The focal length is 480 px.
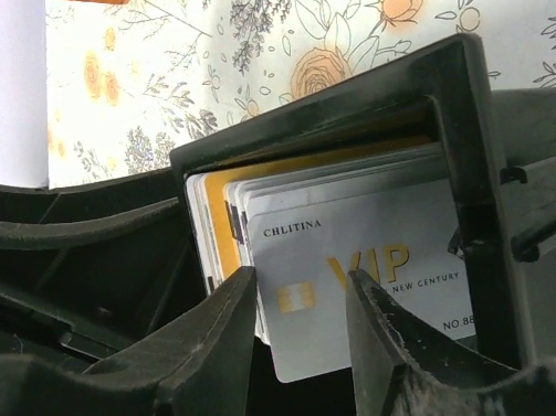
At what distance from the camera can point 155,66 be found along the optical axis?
0.333 m

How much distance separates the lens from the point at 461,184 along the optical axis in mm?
90

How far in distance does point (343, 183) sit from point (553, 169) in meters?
0.055

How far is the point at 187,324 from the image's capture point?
0.094m

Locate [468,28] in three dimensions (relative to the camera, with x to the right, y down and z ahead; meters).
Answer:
(0.065, -0.062, 0.160)

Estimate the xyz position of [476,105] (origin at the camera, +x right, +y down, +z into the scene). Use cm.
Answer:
(3.6, -1.8, 8.4)

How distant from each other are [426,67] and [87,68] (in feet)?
1.310

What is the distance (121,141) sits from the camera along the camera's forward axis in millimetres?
403

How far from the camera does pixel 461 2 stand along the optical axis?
0.527ft

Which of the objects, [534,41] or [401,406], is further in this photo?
[534,41]

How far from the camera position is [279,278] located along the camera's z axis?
142 mm

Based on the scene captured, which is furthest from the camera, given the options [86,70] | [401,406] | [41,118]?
[41,118]

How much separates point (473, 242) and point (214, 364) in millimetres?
53

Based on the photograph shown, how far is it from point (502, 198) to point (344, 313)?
0.073m

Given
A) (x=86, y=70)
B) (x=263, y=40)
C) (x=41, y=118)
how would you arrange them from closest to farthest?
1. (x=263, y=40)
2. (x=86, y=70)
3. (x=41, y=118)

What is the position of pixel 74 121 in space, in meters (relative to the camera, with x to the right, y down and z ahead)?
(-0.199, -0.085, 0.482)

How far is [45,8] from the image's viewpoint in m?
0.481

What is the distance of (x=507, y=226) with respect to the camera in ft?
0.285

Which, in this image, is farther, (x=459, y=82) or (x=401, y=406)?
(x=459, y=82)

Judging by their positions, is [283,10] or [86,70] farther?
[86,70]

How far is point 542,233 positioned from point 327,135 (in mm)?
58

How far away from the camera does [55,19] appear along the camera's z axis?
464mm

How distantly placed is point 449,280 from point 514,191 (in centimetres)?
6.4
